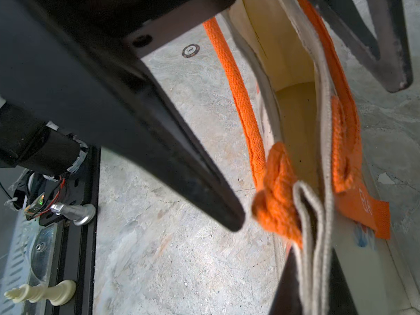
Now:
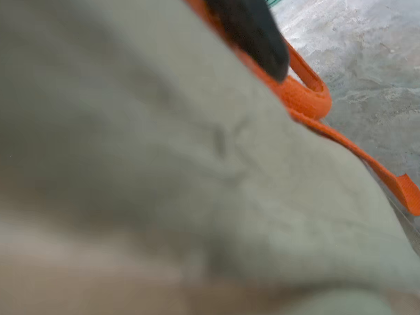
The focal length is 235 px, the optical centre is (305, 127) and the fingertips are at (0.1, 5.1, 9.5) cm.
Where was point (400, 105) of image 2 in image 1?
[370, 120]
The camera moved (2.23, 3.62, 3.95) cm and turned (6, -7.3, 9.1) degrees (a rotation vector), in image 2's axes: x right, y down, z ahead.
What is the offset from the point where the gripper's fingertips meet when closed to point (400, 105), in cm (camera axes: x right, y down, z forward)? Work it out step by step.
In image 1: (370, 120)
Lens distortion: small
With the camera's turn undone = (370, 120) rotated by (-6, 7.3, -9.1) degrees = (403, 132)
Parallax in y = 132 − 105 = 27 px
Pixels from centre = 132 − 127 = 5 px
Depth = (focal length × move down − pixels from centre × move ahead) / parallax = (235 × 3.62 − 5 × 3.95) / 27 = (850.7 − 19.75) / 27 = 830.95 / 27 = 30.8 cm
Right of the camera ≈ 12.3 cm
Down from the camera ≈ -2.8 cm
From the fingertips = (right, down, depth) − fingertips = (12.3, -2.8, 30.8) − (0.1, 5.1, 9.5) = (12.2, -7.9, 21.3) cm
If I closed now, would that point be between the fingertips? no
